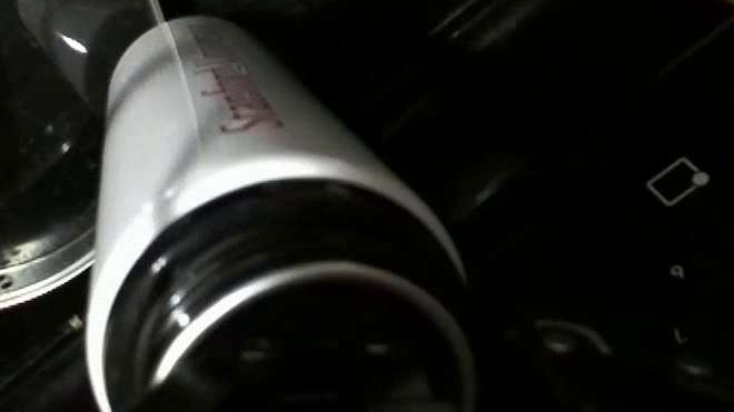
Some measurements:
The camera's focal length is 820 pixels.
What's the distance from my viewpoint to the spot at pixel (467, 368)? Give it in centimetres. That's 14.6 centimetres.
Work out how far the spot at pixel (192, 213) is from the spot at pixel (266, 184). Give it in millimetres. Somewhere around 14 millimetres.
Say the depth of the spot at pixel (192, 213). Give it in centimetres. Depth: 14.2 centimetres.
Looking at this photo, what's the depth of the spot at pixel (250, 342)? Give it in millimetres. The spot at pixel (250, 342) sits about 123 millimetres away.
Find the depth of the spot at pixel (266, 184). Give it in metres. About 0.144 metres from the camera.
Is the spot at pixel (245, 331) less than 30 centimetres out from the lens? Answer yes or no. yes
